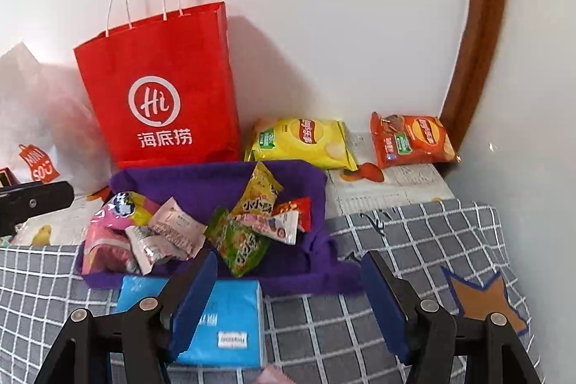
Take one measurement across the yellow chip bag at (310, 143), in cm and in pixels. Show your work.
Physical size ≈ 17.5 cm
Endpoints: (251, 140), (350, 146)
Size in the image = √((350 − 251)² + (146 − 140)²) = 99 px
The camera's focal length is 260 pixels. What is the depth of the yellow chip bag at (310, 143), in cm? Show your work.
Distance = focal length × physical size / size in the image = 260 × 17.5 / 99 = 46.0 cm
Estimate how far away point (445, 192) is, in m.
0.413
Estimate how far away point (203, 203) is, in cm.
38.0
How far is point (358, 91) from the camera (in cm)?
46.4
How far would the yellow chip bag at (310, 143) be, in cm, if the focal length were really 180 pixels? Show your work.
Distance = focal length × physical size / size in the image = 180 × 17.5 / 99 = 31.8 cm
